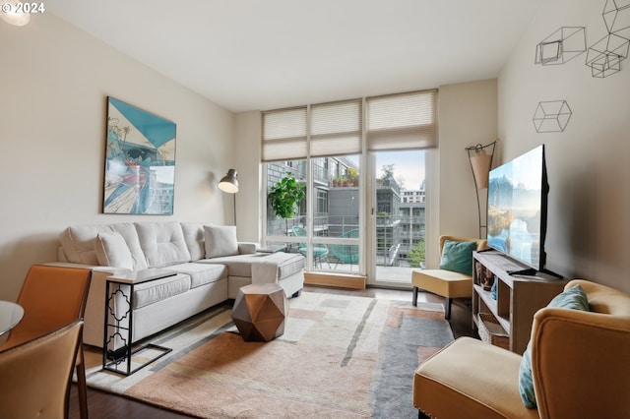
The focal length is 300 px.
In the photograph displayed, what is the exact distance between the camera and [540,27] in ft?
7.97

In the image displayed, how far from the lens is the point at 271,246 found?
502 cm

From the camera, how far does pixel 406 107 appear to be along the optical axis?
13.8 feet

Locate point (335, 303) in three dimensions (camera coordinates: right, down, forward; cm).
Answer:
(23, 109, 350)

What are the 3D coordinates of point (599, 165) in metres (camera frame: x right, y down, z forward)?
(1.56, -0.24, 1.66)

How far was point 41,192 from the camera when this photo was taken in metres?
2.50

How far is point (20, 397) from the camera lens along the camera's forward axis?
0.66 meters

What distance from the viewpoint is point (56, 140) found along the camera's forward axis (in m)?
2.61

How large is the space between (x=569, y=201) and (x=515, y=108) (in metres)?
1.46

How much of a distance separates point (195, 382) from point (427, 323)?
2059 mm

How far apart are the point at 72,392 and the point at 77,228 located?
1.35 meters

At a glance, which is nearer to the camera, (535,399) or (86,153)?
(535,399)

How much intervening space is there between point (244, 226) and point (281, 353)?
3.05 metres

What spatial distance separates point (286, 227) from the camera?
4.96 meters

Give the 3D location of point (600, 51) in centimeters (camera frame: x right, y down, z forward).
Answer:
(155, -86, 164)

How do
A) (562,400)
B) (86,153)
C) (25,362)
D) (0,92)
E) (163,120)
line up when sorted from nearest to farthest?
(25,362) < (562,400) < (0,92) < (86,153) < (163,120)

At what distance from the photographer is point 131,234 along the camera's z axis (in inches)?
117

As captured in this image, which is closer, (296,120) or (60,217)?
(60,217)

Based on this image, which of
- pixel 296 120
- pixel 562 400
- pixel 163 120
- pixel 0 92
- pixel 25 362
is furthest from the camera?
pixel 296 120

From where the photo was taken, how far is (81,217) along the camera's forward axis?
9.18 feet

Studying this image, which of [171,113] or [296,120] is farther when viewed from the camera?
[296,120]

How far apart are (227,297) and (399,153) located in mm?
2972

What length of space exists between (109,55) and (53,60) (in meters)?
0.57
